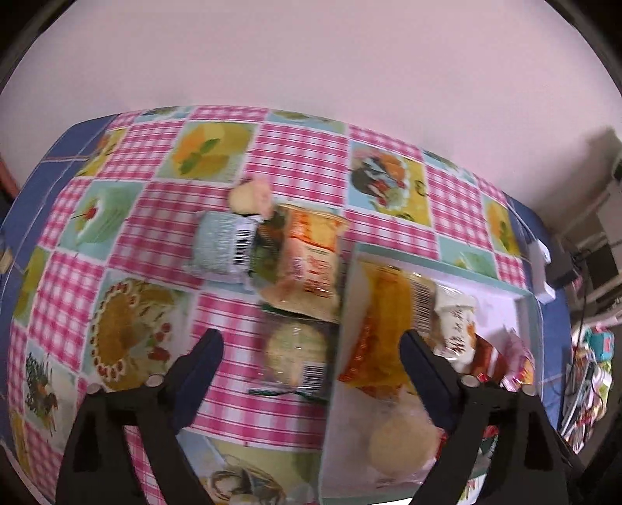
Please report the distance between the lens and the pink checked cloth at (x=303, y=155). Answer in mm.
275
Q: distance between the orange pack at (x=311, y=256) and the pink checked cloth at (x=303, y=155) in mm?
157
Tell me which of the orange pack at (x=311, y=256) and point (x=135, y=129) is more distant from the lens.
point (x=135, y=129)
What is the distance between the camera and the silver pack at (x=220, y=245) in mm?
188
Distance from camera to the small round wrapped sweet at (x=249, y=196): does it exceed 89 mm?
Yep
How far is it from the small round wrapped sweet at (x=249, y=196) over to point (x=135, y=129) in mm?
290
I'm wondering how far point (x=158, y=203) is from the silver pack at (x=220, y=245). Answer in mm.
116
How far into the scene is point (x=158, y=203), counting from the camera in mm?
223
